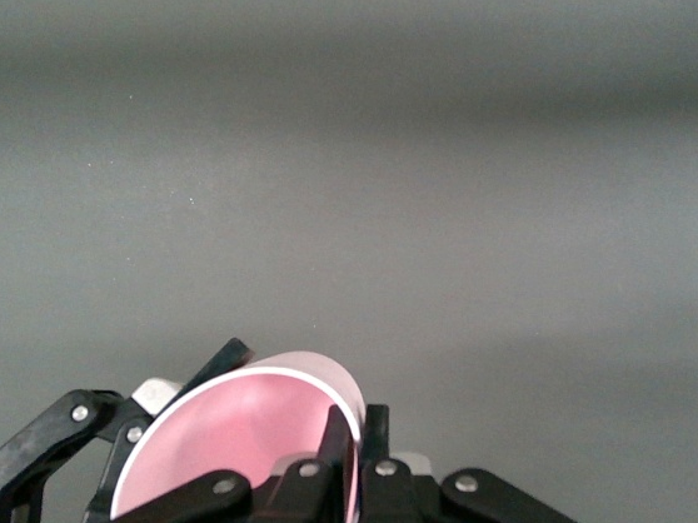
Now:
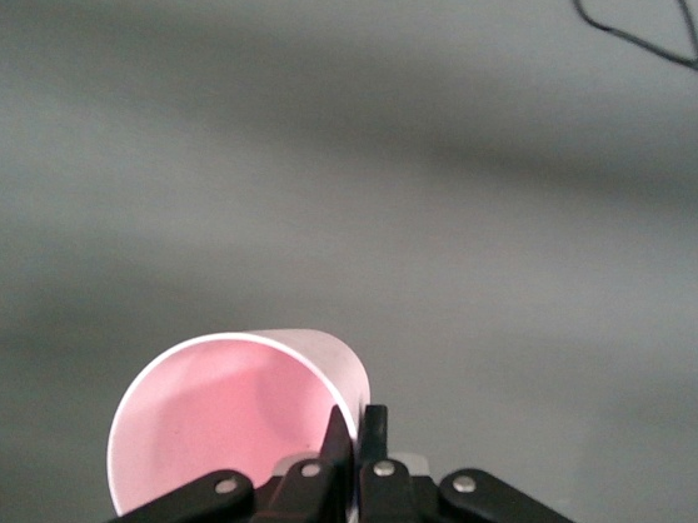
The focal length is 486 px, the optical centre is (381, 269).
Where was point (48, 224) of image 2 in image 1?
[308, 258]
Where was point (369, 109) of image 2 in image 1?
[623, 69]
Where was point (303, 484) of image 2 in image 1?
on the gripper
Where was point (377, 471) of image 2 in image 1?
on the gripper
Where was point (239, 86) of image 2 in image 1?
[484, 77]
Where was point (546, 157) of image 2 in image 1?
out of view
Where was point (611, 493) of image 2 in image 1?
out of view
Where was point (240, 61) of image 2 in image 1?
[482, 52]
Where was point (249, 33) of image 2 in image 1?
[486, 21]
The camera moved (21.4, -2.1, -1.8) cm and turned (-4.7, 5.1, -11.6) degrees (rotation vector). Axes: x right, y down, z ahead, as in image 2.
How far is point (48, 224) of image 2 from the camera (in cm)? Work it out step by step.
In image 1: (308, 258)
Lens distortion: small
With the camera's turn undone = (308, 258) rotated by (4.7, -5.1, 11.6) degrees = (271, 198)
Parallax in x = 271 - 48 = 223 px
Pixels from centre = 271 - 381 = -110 px
Depth = (focal length * move right - pixels from centre * move ahead) / parallax = (486 * 21.4 - (-110) * (-1.8)) / 223 = (10400.4 - 198) / 223 = 10202.4 / 223 = 45.8 cm
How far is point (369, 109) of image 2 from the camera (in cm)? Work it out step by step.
In image 1: (623, 69)
Lens distortion: small
With the camera's turn undone = (623, 69) rotated by (4.7, -5.1, 11.6) degrees = (617, 80)
Parallax in x = 617 - 369 = 248 px
Pixels from centre = 617 - 381 = 236 px
Depth = (focal length * move right - pixels from centre * move ahead) / parallax = (486 * 21.4 - 236 * (-1.8)) / 248 = (10400.4 - (-424.8)) / 248 = 10825.2 / 248 = 43.7 cm
